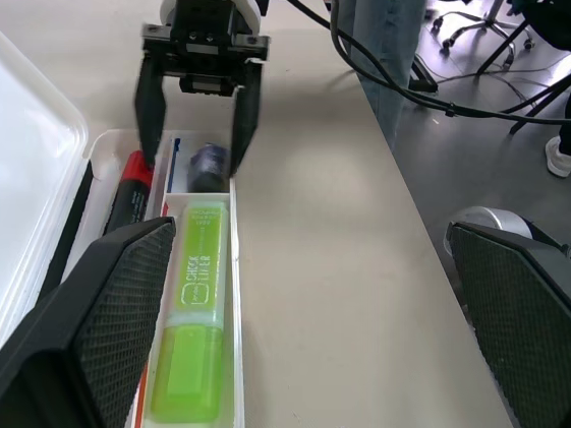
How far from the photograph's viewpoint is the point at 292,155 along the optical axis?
0.933ft

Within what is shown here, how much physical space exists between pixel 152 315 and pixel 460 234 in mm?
76

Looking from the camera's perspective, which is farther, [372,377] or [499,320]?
[372,377]

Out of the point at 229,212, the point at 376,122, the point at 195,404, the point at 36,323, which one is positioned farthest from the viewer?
the point at 376,122

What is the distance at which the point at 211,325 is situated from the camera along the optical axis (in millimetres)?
173

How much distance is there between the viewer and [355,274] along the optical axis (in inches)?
8.48

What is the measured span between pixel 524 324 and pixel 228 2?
226 mm

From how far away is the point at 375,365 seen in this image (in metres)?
0.178

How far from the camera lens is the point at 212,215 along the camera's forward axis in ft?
0.707

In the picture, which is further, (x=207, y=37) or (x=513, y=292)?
(x=207, y=37)

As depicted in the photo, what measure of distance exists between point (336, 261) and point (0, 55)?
215 mm

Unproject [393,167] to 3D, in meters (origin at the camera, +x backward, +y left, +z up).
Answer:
(-0.287, -0.077, 0.034)

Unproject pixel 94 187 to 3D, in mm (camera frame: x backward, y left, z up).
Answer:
(-247, 119, 16)

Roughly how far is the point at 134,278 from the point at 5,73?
20.6 cm

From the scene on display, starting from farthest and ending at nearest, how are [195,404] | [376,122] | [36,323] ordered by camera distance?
1. [376,122]
2. [195,404]
3. [36,323]

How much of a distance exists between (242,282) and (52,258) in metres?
0.098

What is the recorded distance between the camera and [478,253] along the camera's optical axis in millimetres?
90

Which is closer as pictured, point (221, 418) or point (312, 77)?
point (221, 418)

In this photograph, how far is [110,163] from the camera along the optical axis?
26.2cm

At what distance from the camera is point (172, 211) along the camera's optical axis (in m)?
0.223

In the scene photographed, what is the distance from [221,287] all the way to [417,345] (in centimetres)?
9.5

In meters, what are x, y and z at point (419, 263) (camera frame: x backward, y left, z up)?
(-0.225, -0.075, -0.028)

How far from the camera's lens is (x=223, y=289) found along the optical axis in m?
0.187
